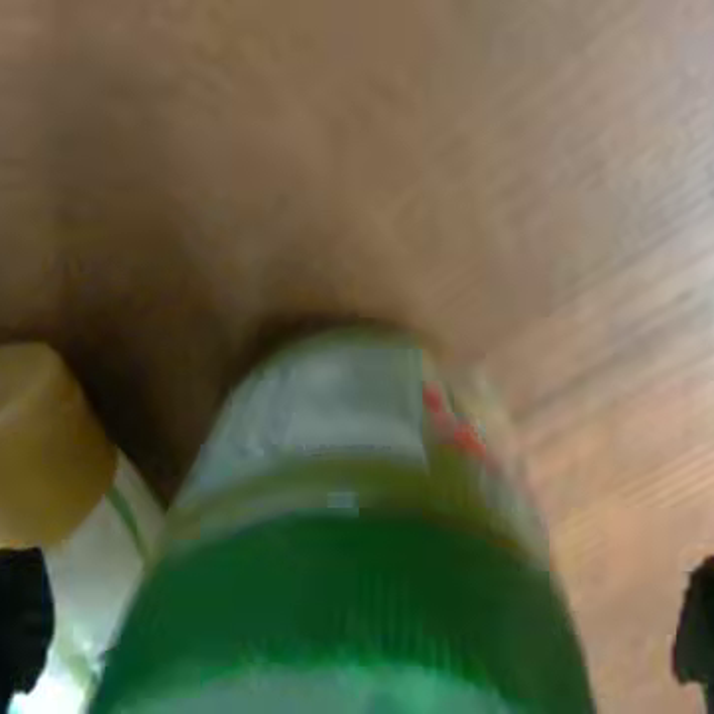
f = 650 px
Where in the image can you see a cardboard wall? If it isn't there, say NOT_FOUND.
NOT_FOUND
Locate a green jar and estimate the distance from the camera (millimetres). If it isn't there, say NOT_FOUND.
<350, 536>, 83 mm
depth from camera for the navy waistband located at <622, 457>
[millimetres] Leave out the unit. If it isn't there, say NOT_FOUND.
NOT_FOUND
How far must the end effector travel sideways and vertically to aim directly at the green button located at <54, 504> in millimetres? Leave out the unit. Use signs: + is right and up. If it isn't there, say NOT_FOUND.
NOT_FOUND
